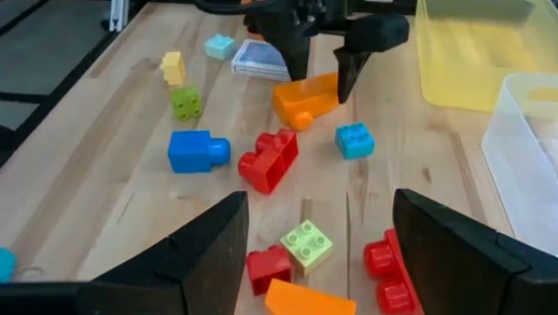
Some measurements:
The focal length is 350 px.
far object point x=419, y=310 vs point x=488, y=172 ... Point x=488, y=172
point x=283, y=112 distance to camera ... 40 centimetres
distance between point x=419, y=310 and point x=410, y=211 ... 20 centimetres
